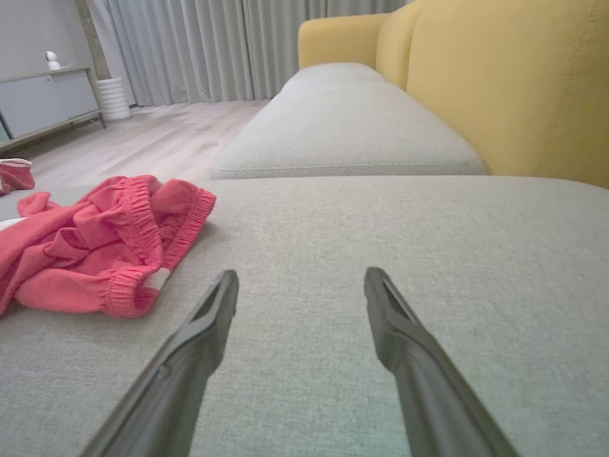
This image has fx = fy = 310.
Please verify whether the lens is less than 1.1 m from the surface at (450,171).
Yes
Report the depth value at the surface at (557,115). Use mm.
Roughly 482 mm
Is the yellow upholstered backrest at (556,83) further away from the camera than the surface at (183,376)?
Yes
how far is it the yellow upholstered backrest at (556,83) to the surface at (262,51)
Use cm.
Roughly 346.7 cm
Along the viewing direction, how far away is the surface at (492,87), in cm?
Roughly 62.9 cm
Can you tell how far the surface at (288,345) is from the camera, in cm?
Roughly 18.4 cm
